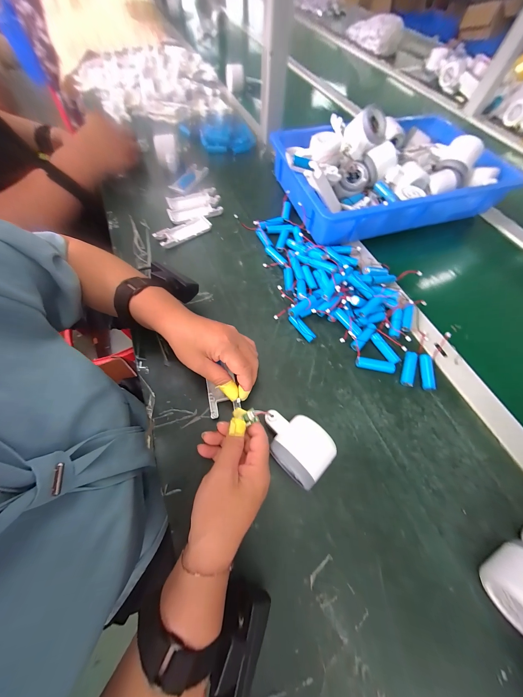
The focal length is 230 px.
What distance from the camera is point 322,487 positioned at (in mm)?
261

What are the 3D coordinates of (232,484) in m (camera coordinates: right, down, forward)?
(-0.026, 0.122, 0.203)

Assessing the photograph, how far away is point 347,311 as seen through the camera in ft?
1.162

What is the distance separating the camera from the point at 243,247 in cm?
43.1

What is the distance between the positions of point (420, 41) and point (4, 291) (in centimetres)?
167.8

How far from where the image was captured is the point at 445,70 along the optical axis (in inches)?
29.12

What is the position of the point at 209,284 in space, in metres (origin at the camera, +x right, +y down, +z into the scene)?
(-0.090, -0.112, 0.392)

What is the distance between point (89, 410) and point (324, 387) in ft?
0.938

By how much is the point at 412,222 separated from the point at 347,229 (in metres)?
0.156

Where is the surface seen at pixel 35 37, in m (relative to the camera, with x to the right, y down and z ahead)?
(-1.093, -1.509, 1.092)

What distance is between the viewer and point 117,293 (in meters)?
0.277

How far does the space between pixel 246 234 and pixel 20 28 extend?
1.911 metres

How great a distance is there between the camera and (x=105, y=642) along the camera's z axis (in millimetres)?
319

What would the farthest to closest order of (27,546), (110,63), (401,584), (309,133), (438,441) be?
(110,63) → (309,133) → (438,441) → (401,584) → (27,546)

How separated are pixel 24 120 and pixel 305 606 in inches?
44.15

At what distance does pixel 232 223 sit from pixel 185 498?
475 millimetres

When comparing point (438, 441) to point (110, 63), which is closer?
point (438, 441)

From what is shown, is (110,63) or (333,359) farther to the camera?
(110,63)

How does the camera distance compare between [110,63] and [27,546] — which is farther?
[110,63]

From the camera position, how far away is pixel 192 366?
263 millimetres

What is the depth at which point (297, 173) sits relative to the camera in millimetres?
395

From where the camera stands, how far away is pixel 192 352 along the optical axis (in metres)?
0.255

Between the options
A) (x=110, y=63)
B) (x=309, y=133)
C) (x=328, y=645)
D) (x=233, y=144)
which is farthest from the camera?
(x=110, y=63)
